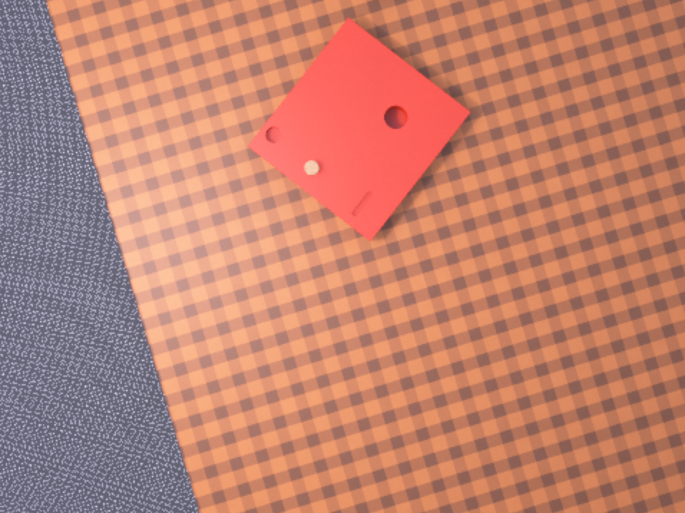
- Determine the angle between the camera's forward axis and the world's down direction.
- 4°
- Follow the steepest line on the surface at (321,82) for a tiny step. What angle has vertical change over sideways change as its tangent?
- 0°
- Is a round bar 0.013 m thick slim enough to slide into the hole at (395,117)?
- Yes
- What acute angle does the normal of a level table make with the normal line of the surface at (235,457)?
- 0°
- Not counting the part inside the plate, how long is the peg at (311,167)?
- 0.007 m
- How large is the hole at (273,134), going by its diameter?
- 0.019 m
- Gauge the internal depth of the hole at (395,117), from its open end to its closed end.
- 0.021 m
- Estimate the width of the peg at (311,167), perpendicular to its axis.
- 0.016 m
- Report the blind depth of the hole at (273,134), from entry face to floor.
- 0.007 m
